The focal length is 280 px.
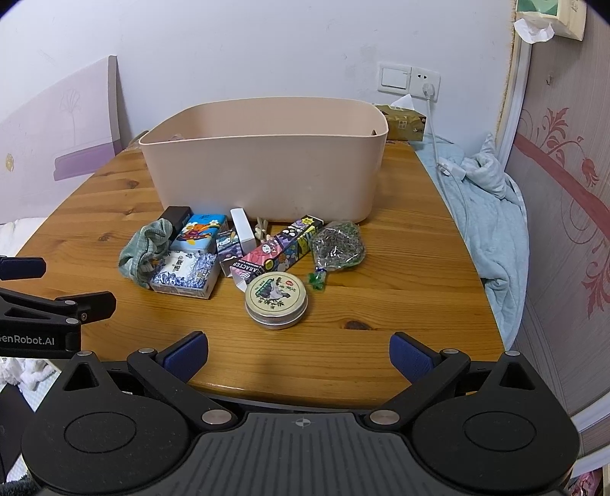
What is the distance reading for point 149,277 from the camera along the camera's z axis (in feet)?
0.84

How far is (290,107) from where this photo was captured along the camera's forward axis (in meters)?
0.40

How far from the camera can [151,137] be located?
0.31 meters

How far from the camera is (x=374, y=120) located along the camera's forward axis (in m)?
0.35

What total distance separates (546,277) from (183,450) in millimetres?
762

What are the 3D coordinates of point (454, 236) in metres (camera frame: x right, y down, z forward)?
(0.196, -0.043, 0.333)

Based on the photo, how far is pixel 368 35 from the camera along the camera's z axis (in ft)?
1.75

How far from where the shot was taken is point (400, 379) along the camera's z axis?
20.5cm

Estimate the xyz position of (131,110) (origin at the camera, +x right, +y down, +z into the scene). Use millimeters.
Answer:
(-566, -521, 701)

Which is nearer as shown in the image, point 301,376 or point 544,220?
point 301,376

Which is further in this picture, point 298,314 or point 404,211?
point 404,211

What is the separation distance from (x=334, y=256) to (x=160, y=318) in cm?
18.1

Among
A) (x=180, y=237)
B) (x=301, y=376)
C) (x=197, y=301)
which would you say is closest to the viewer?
(x=301, y=376)

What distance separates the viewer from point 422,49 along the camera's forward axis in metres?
0.53

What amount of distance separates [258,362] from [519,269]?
1.730 ft

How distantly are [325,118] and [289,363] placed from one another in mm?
373

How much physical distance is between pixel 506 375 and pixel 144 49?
3.286 feet

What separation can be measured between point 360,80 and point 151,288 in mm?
707

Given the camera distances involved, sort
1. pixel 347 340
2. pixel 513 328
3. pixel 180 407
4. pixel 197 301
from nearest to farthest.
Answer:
1. pixel 180 407
2. pixel 347 340
3. pixel 197 301
4. pixel 513 328

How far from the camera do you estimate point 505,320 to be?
455 millimetres

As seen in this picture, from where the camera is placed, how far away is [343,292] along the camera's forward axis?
10.61 inches

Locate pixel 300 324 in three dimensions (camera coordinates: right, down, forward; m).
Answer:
(-0.003, 0.048, 0.244)
